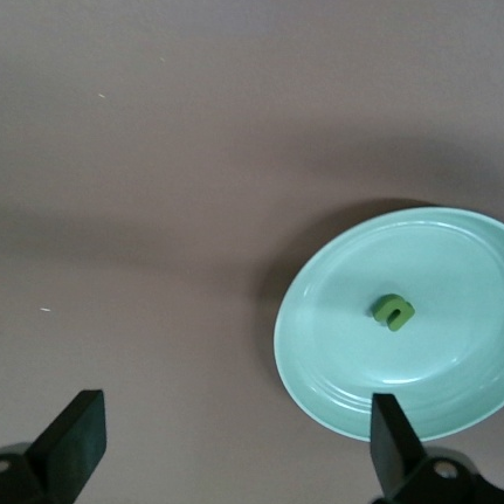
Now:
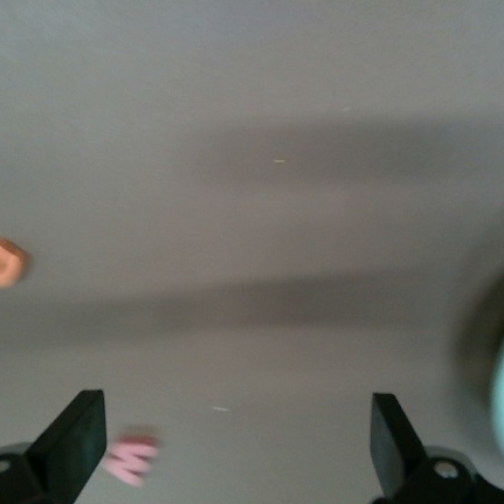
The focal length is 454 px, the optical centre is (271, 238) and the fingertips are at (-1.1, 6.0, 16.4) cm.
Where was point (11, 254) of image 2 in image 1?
out of view
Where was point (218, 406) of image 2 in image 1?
[44, 307]
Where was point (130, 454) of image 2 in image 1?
out of view
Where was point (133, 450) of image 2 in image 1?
out of view
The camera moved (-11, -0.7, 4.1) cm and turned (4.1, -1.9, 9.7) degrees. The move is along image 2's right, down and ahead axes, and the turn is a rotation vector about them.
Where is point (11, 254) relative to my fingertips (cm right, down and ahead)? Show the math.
Same point in image 1: out of view, so can't triangulate
Depth by eye: about 24.1 cm
Right of the camera: about -14.0 cm
Down from the camera: about 0.9 cm
Offset = (right, down, depth) - fingertips = (-14.0, 0.9, 24.1) - (-1.1, 6.0, 16.4) = (-12.9, -5.1, 7.7) cm
Between the fingers? no
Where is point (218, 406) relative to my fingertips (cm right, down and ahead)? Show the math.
Same point in image 1: (44, 307)
Lens distortion: small
Corrected for the turn = (44, 307) rotated by (-4.1, 1.9, -9.7) degrees = (76, 375)
Parallax in x = 76 - 218 = -142 px
Pixels from centre = 76 - 271 = -195 px
Depth = (focal length * move right - pixels from centre * move ahead) / parallax = (454 * (-11) - (-195) * 4.1) / (-142) = (-4994 - (-799.5)) / (-142) = -4194.5 / (-142) = 29.5 cm
Right of the camera = (x - centre x) * depth / focal length = (218 - 271) * 29.5 / 454 = -3.4 cm
Down from the camera = (y - centre y) * depth / focal length = (406 - 238) * 29.5 / 454 = 10.9 cm
Offset = (right, down, depth) - fingertips = (-3.4, 10.9, 29.5) - (-1.1, 6.0, 16.4) = (-2.3, 4.9, 13.1) cm
Between the fingers? no
